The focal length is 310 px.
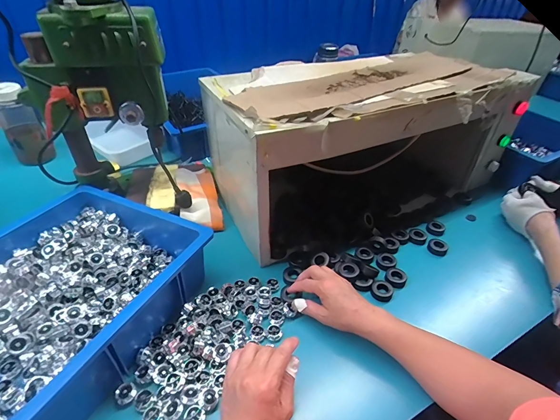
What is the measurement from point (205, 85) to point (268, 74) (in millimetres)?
145

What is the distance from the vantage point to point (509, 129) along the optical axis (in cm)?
76.6

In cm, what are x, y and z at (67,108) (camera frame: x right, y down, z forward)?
(-38.1, -18.2, 55.7)

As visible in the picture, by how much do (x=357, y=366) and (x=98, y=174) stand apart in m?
0.629

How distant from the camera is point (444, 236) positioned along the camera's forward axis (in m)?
0.688

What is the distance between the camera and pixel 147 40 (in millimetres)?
523

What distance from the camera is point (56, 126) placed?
0.562m

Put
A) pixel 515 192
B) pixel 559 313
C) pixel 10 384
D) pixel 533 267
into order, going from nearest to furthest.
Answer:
pixel 10 384, pixel 559 313, pixel 533 267, pixel 515 192

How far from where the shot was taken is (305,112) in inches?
20.05

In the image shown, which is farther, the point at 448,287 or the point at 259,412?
the point at 448,287

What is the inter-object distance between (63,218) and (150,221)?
0.167 meters

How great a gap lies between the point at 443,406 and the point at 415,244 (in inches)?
13.09

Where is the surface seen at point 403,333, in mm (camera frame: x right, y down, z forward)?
(173, 174, 438)

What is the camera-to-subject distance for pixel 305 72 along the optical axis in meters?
0.691

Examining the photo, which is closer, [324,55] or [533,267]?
[533,267]

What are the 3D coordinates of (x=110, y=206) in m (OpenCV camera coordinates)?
(-0.333, -0.006, 0.611)

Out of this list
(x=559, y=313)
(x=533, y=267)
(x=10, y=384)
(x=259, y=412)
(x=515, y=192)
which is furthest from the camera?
(x=515, y=192)

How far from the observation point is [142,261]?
0.575 m

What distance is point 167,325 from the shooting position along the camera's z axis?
19.29 inches

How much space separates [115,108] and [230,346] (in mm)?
475

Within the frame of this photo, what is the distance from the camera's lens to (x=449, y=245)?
2.194ft

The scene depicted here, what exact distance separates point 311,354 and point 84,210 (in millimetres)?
509

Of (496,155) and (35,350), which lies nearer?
(35,350)
